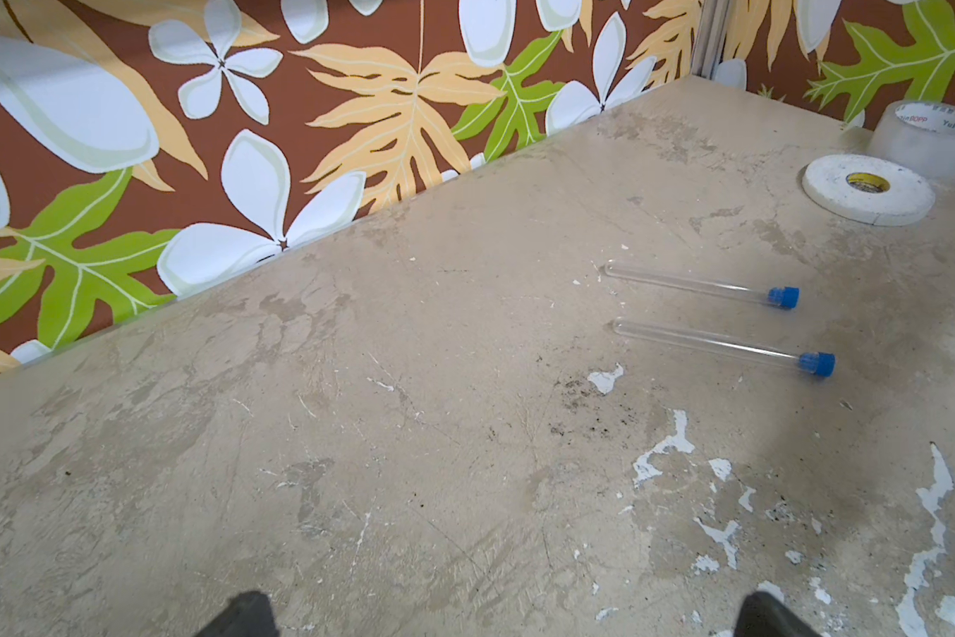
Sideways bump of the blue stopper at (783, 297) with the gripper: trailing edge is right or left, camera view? Left.
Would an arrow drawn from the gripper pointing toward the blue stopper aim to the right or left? Right.
